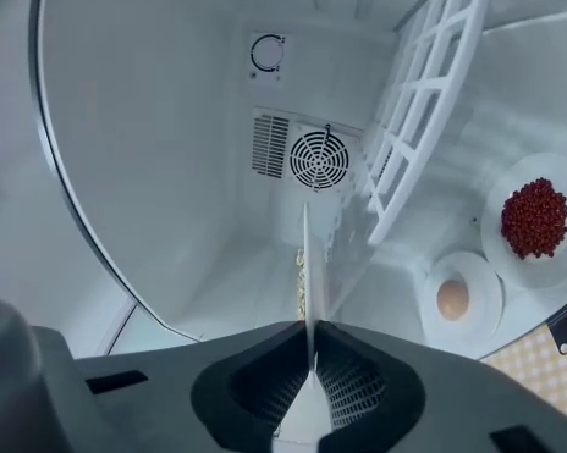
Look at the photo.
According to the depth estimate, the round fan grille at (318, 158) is 24.0 cm from the camera.
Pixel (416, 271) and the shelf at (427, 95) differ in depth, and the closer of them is the shelf at (427, 95).
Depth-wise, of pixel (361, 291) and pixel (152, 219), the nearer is pixel (152, 219).
